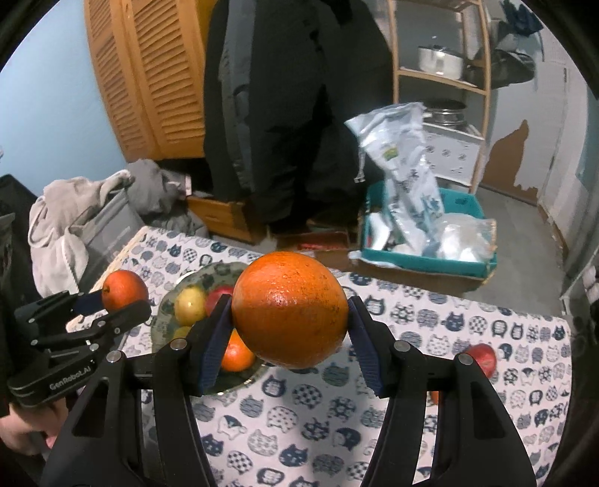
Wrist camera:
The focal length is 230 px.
1. With columns numbered from the left edge, is the column shift that would bring the teal crate at pixel [456, 202] to the centre negative or positive?
negative
2. Under the rule 'ignore the big orange at pixel [290, 310] unless it is the farther of it and the small orange at pixel [238, 359] from the lens', is the big orange at pixel [290, 310] ignored?
yes
